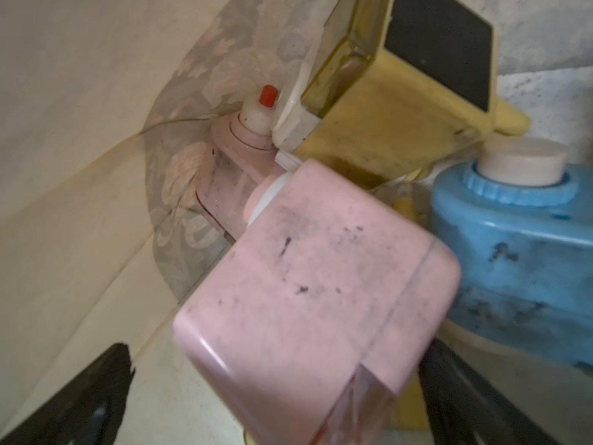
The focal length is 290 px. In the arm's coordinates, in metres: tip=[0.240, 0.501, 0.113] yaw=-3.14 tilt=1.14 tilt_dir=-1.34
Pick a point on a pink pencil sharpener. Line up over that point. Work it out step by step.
Pink pencil sharpener: at (313, 294)
Going straight down, the gripper lands at: (272, 365)
Offset right in the picture ~ 0.021 m
Offset up in the picture ~ 0.014 m
Picture right, in the arm's axes = (cos(yaw), sin(yaw)) = (cos(-3.14), sin(-3.14)) = (-1.000, -0.002)
Picture up, in the arm's axes = (-sin(yaw), cos(yaw)) = (0.002, -1.000)
Move = offset right * picture right + offset up * picture up = 0.021 * (-1.000, -0.002) + 0.014 * (0.002, -1.000) = (-0.021, -0.014) m
New position = tip + move = (0.240, 0.501) + (-0.021, -0.014) = (0.219, 0.487) m
Length of the move = sqrt((-0.021)**2 + (-0.014)**2) = 0.025 m
Lined up to begin with (within 0.02 m)? 0.025 >= 0.02, so no
